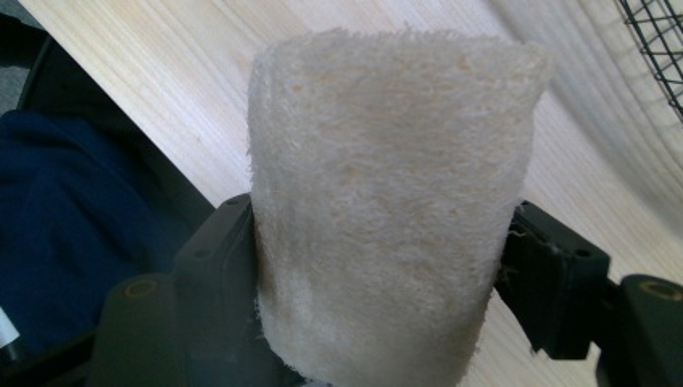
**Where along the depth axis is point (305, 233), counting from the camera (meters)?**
0.069 m from the camera.

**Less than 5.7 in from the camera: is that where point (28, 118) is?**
no

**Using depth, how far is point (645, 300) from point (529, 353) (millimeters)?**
Around 158 mm.

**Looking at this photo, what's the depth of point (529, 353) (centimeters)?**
Roughly 19.2 cm.

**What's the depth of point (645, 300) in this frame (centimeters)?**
Roughly 6.0 cm from the viewpoint.

